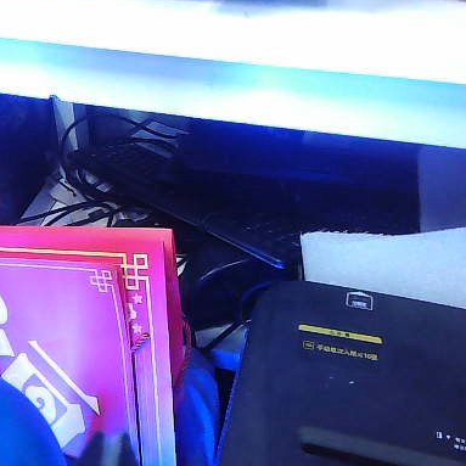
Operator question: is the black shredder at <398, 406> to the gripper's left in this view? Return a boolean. false
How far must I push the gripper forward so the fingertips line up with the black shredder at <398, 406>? about 232 mm
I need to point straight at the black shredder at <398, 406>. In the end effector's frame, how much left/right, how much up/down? right 187 mm / down 265 mm
